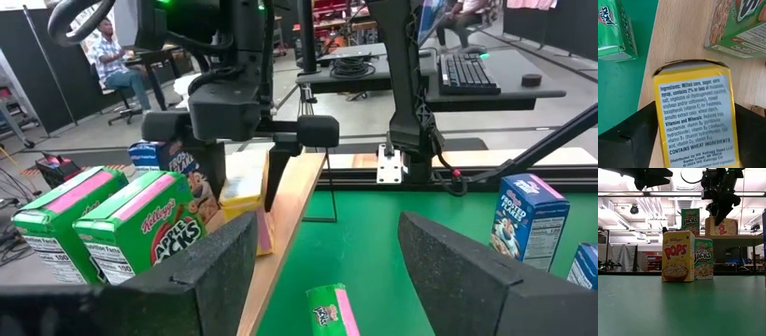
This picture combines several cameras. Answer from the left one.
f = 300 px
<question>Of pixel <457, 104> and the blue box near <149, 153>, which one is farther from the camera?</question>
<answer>pixel <457, 104></answer>
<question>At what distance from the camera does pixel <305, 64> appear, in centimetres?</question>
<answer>105.6 centimetres</answer>
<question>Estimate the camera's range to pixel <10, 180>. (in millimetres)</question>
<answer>2883 millimetres</answer>
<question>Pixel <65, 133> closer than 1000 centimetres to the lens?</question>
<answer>yes</answer>
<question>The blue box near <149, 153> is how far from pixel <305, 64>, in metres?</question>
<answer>0.837 metres</answer>
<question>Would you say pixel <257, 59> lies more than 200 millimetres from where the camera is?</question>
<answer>yes</answer>
